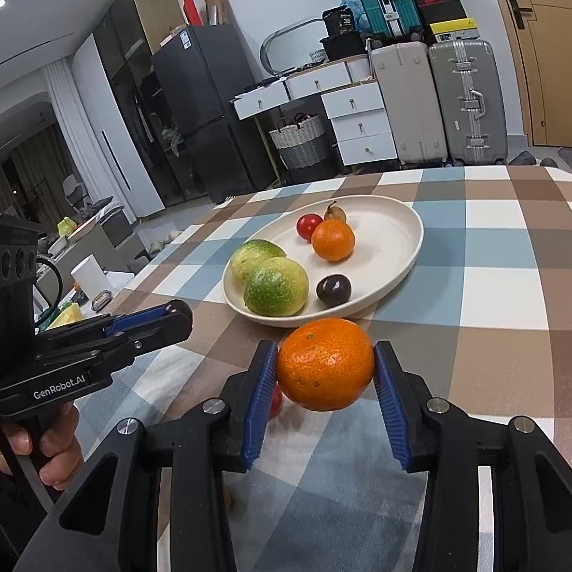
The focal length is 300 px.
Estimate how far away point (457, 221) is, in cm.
28.5
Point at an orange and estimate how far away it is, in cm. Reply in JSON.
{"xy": [326, 363], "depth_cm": 10.3}
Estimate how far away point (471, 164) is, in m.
1.40
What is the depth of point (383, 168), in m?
1.70
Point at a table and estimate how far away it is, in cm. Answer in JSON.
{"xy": [528, 312], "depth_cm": 17.2}
